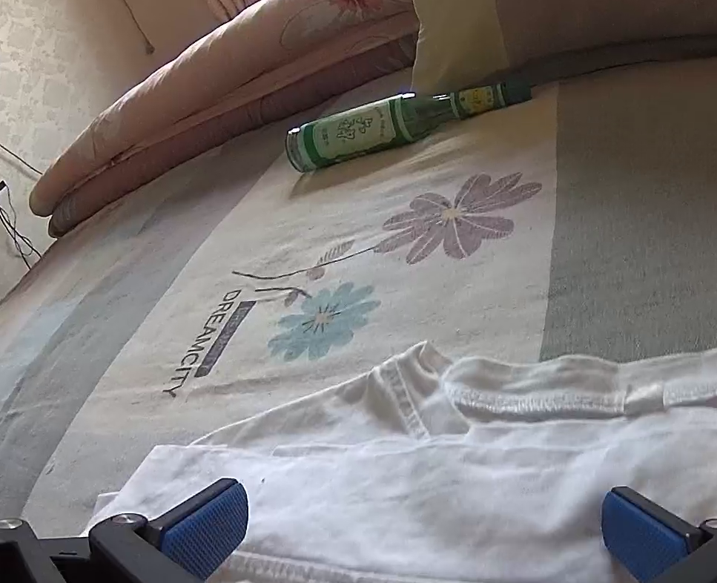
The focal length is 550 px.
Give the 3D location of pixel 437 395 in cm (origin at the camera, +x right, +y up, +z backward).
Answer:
(3.2, -4.2, -22.2)

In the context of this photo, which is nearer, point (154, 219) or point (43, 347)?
point (43, 347)

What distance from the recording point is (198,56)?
86.3cm

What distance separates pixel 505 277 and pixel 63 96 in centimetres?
227.8

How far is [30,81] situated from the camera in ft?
5.944

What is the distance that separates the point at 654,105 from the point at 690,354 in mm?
259

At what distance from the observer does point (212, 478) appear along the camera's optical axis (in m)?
0.238

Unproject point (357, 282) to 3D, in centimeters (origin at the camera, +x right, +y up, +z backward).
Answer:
(-0.1, 0.5, -34.4)

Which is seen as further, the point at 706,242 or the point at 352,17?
the point at 352,17

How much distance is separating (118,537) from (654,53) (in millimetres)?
514

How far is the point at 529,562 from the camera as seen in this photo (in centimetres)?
13.6

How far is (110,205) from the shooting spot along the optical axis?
1129mm

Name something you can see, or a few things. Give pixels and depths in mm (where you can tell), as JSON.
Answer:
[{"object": "white cotton T-shirt", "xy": [594, 504]}, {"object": "floral-print bed sheet", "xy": [371, 266], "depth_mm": 350}]

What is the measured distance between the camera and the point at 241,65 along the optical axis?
0.829 meters

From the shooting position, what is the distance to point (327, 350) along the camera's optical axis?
300mm

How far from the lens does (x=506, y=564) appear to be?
0.139 metres

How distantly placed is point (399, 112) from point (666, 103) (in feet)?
0.777

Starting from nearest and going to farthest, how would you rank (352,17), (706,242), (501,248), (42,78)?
(706,242) → (501,248) → (352,17) → (42,78)
